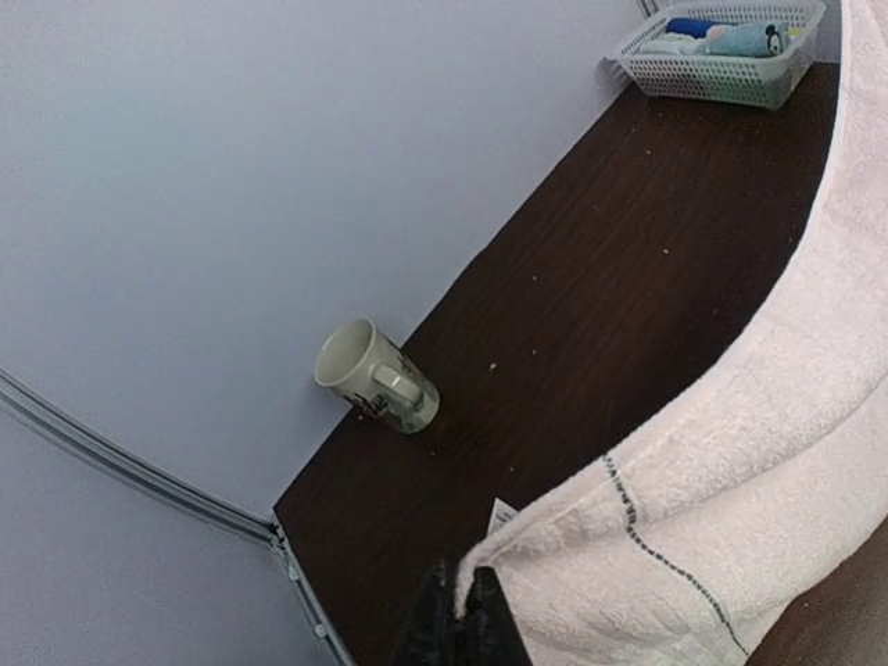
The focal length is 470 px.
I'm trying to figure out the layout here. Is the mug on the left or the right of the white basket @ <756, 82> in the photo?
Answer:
left
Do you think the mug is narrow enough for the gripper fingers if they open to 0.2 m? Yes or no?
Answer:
yes
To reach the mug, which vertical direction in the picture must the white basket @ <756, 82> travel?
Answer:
down
